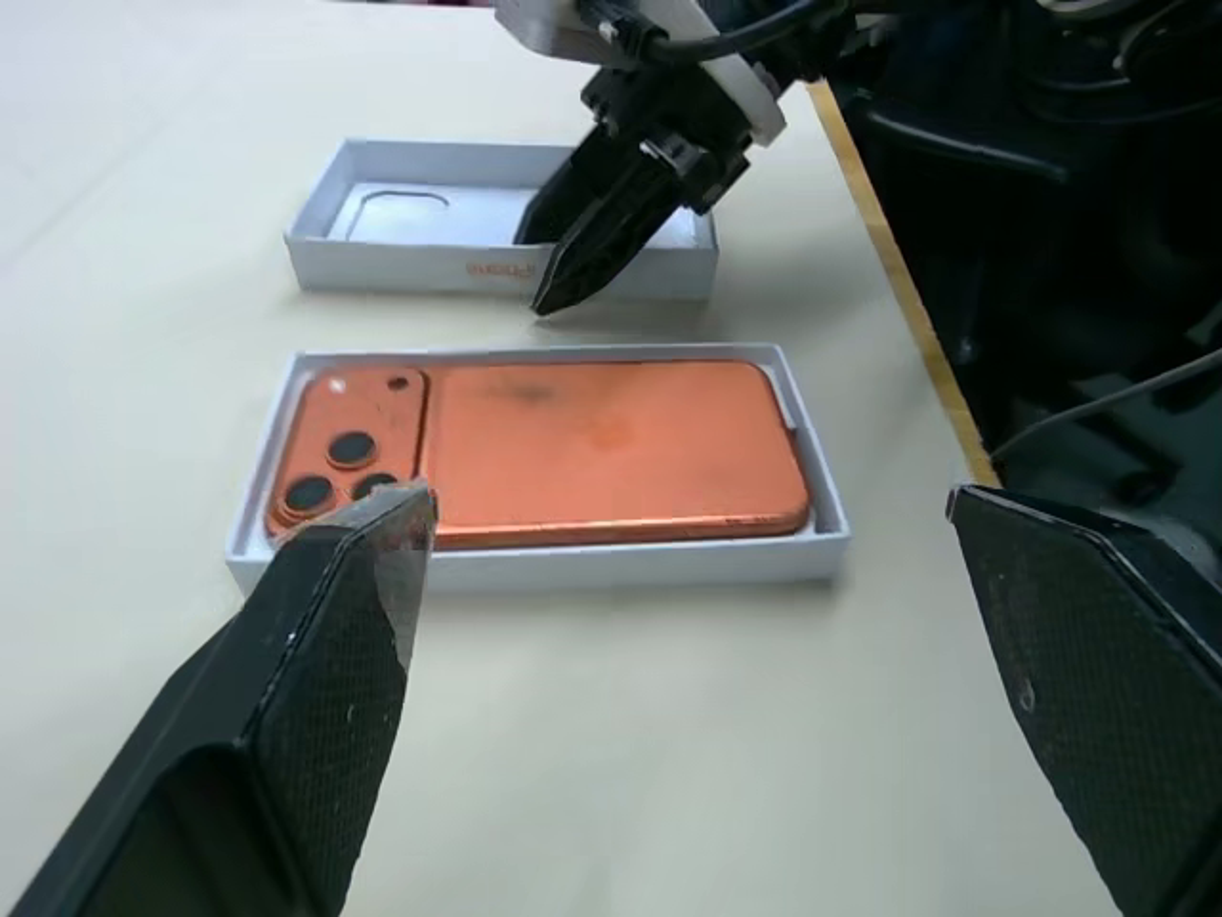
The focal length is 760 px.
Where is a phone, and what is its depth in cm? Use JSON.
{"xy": [663, 449], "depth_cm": 23.4}
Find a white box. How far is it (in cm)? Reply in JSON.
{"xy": [804, 554], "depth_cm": 21.3}
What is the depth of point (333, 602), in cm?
6.8
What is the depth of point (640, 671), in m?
0.197
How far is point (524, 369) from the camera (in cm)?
25.6
